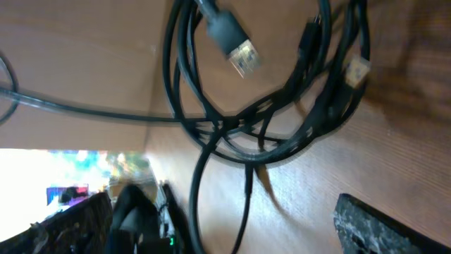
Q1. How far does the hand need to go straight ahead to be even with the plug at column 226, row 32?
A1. Around 6.7 centimetres forward.

